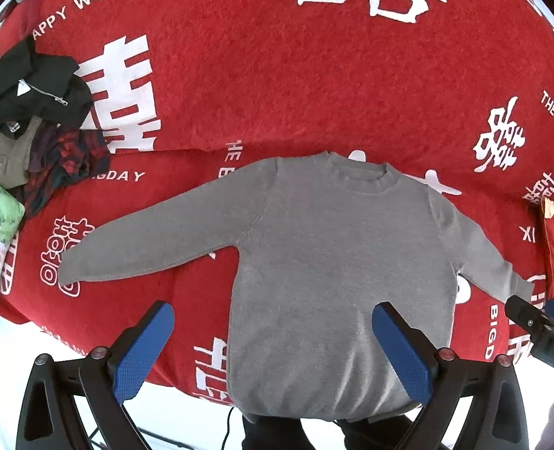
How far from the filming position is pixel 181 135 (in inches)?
12.70

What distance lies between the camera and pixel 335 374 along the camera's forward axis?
0.746 ft

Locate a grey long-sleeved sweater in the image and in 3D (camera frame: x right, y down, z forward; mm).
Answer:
(331, 264), at (65, 46, 277)

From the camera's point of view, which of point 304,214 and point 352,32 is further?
point 304,214

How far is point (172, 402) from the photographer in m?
0.626

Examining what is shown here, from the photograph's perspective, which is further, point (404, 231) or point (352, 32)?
point (404, 231)

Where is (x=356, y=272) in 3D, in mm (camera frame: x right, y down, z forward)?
(95, 56, 272)

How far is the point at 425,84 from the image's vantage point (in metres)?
0.215

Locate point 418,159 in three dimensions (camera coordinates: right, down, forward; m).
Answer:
(0.220, -0.102, 0.317)

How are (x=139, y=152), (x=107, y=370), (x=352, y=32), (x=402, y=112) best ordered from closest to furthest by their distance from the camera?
1. (x=107, y=370)
2. (x=352, y=32)
3. (x=402, y=112)
4. (x=139, y=152)

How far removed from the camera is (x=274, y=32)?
7.80 inches

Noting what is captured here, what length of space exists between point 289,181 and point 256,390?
271 millimetres

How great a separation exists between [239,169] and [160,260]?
0.552 feet

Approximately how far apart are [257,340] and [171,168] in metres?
0.278

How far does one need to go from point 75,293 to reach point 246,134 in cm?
36.5

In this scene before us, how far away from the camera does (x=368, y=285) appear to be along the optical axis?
26.4 cm

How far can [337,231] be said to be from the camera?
294 millimetres

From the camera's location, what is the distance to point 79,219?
0.957 ft
